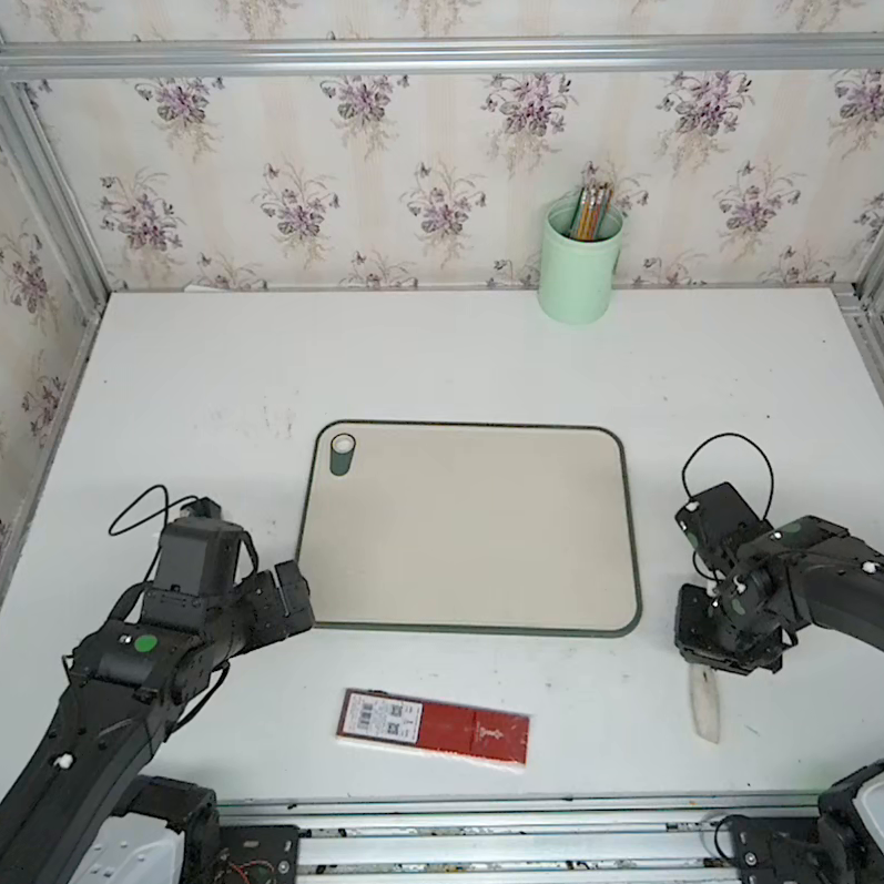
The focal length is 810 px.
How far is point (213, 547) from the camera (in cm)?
64.9
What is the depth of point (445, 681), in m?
0.862
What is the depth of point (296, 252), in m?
1.223
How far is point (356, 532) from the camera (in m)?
0.994
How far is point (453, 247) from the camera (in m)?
1.224
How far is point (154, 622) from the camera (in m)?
0.627
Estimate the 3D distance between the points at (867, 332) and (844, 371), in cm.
11.5
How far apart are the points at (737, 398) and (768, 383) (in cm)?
5.5
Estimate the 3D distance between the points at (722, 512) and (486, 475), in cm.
35.3
